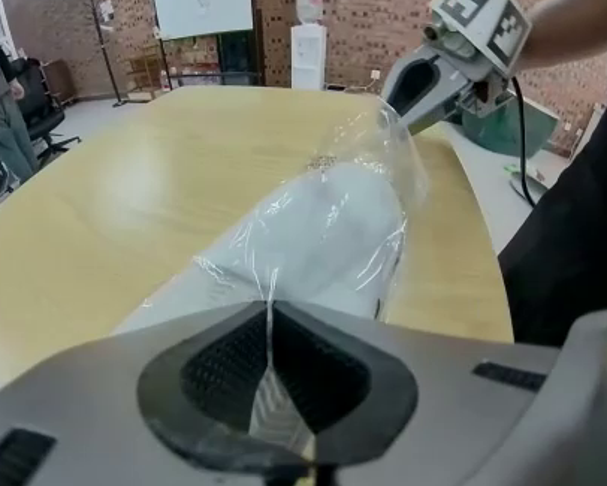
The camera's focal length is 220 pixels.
camera range to the spot at <190, 174>: 21.9cm
d(the spot at <124, 271>, the spot at <196, 237>): 6.4cm
the spot at <124, 271> observed depth: 14.6cm
the spot at <204, 72> to the spot at <207, 90> depth separation: 146.9cm
lens-to-spot at <108, 29> distance: 160.4cm
range to the spot at <196, 237>: 17.3cm
the spot at <419, 144> camera depth: 27.5cm
d(the spot at <204, 72>, the spot at <108, 29>): 216.7cm
